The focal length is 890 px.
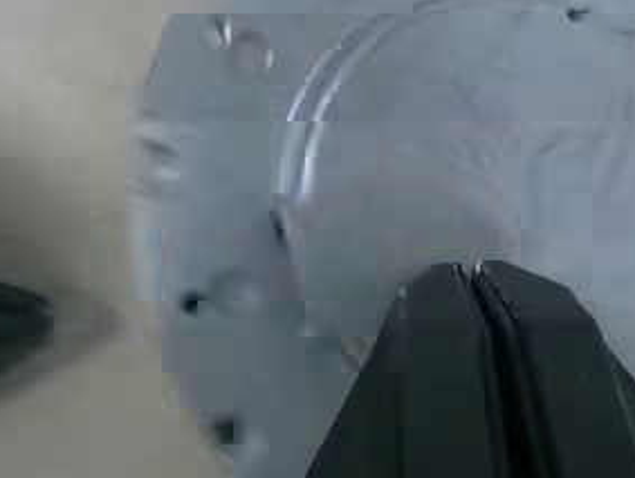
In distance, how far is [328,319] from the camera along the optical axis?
0.102 meters

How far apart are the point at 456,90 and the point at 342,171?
0.018 m

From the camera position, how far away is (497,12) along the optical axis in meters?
0.111

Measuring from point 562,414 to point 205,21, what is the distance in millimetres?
69

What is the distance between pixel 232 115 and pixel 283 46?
1.1 centimetres

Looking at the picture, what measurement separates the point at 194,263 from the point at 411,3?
4.3cm

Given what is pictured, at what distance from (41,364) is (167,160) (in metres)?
0.078

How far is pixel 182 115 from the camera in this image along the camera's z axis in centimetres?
10.8

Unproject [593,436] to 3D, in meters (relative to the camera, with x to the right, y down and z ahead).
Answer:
(0.020, 0.014, 0.064)

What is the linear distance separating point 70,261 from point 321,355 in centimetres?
9.3

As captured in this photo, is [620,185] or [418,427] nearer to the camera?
[418,427]

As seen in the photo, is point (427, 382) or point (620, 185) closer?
point (427, 382)

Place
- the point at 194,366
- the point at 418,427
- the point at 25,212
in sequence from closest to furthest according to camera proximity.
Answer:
the point at 418,427, the point at 194,366, the point at 25,212

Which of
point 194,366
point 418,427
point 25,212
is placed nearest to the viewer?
point 418,427

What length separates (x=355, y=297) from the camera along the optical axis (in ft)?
0.335

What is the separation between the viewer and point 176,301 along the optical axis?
10.5 centimetres

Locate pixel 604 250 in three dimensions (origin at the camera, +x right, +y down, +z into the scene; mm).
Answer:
(36, 1, 108)

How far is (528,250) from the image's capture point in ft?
0.344

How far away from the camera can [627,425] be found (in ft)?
0.217

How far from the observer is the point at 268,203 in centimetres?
10.6

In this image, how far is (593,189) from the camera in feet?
0.353

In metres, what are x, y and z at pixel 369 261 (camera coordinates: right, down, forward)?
(0.006, 0.003, 0.103)

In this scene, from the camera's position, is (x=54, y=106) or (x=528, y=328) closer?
(x=528, y=328)
